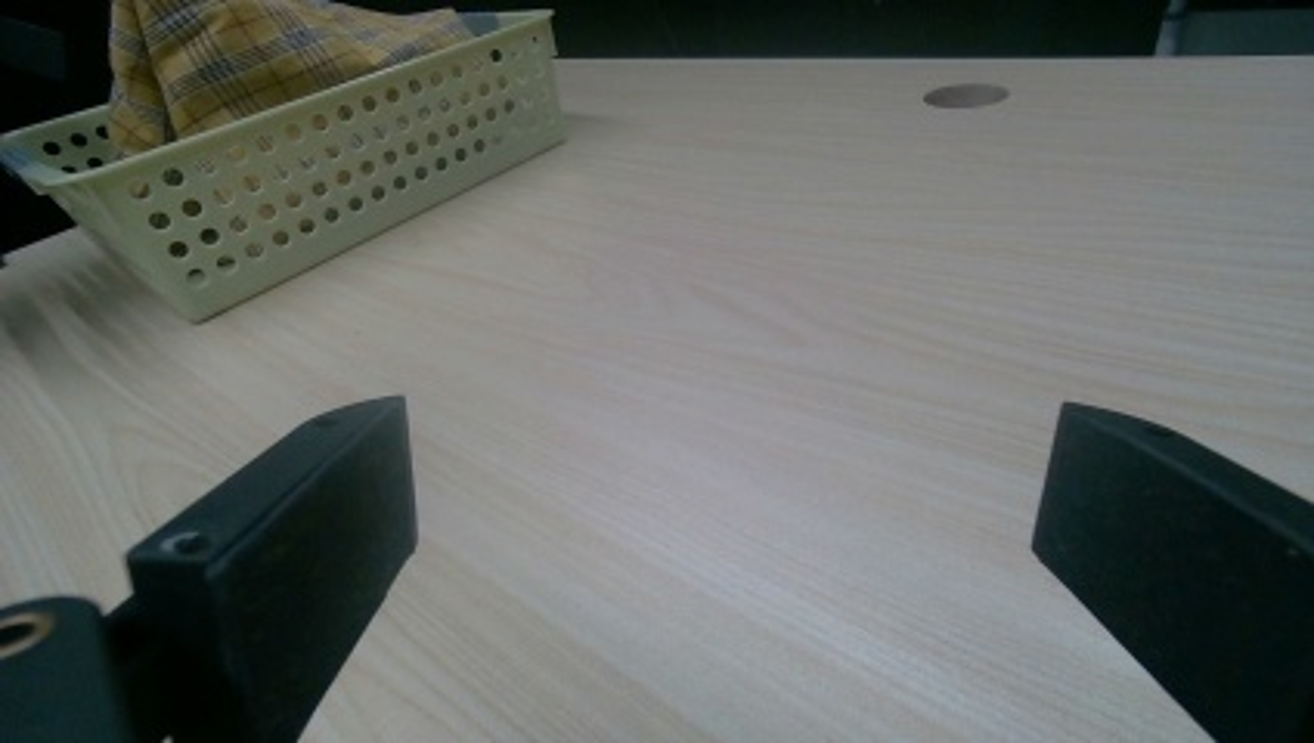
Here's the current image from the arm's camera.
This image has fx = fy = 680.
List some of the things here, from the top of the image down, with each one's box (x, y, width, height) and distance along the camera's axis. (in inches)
1. yellow plaid cloth: [108, 0, 363, 155]; 13.6 in
2. light green plastic basket: [0, 12, 564, 310]; 13.2 in

